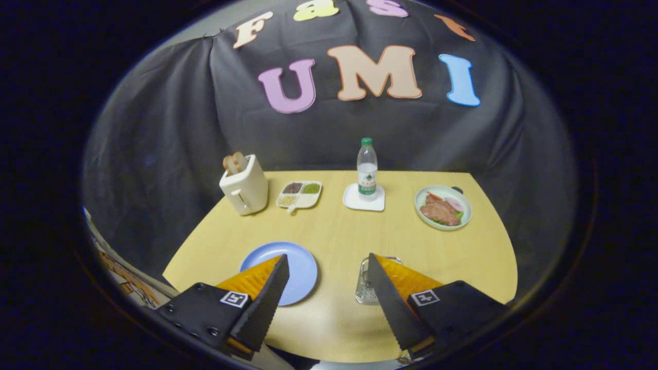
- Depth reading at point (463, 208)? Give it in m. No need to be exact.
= 0.41
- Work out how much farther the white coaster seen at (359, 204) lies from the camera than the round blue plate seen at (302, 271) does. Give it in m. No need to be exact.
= 0.18
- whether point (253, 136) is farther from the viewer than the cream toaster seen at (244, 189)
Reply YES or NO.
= YES
